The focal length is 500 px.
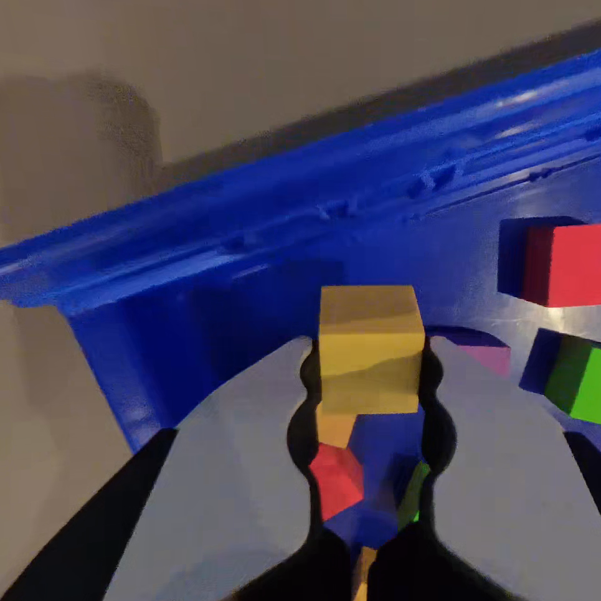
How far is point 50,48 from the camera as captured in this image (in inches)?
7.50

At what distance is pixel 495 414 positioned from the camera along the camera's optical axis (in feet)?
0.300

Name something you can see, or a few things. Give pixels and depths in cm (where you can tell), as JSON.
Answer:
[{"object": "glossy blue bin", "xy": [421, 167]}, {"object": "smooth yellow cube", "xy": [370, 349], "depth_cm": 12.1}]

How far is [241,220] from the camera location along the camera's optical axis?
10.2cm

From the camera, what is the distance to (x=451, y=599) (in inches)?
2.49

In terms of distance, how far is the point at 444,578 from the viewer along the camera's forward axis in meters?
0.063

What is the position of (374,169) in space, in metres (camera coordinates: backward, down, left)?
(-0.094, -0.022, -0.015)

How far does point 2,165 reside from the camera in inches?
7.73

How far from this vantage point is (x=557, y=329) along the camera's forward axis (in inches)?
7.00

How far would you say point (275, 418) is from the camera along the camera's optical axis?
9.6cm

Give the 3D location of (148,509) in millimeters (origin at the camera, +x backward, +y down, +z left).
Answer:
(-78, 33, 23)
